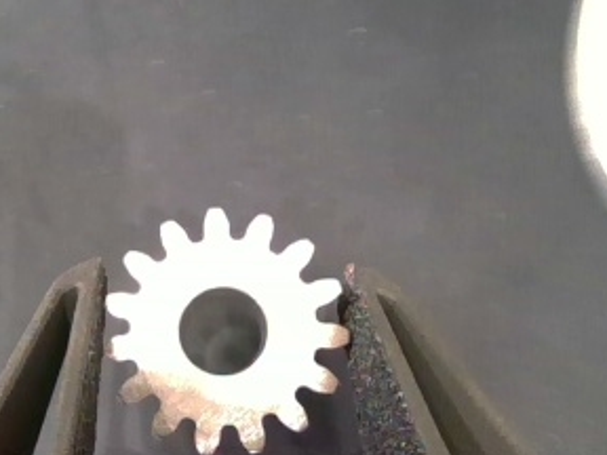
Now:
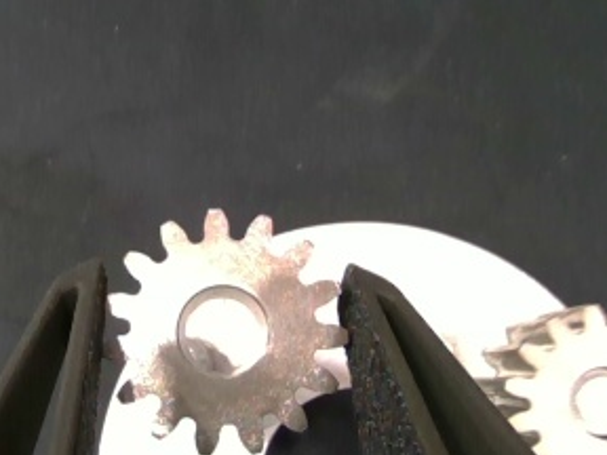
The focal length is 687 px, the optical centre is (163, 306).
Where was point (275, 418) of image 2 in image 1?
moved
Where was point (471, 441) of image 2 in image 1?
on the gripper
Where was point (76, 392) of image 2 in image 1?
on the gripper
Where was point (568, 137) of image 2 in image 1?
out of view
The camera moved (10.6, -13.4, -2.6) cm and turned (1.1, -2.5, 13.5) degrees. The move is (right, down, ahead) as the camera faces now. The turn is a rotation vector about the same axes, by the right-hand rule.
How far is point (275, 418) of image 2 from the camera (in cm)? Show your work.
Match in image 1: it moved, so can't triangulate
Depth by eye ~ 11.3 cm
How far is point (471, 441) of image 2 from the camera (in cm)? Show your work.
Match in image 1: it moves with the camera, so can't triangulate
Depth by eye ~ 8.7 cm
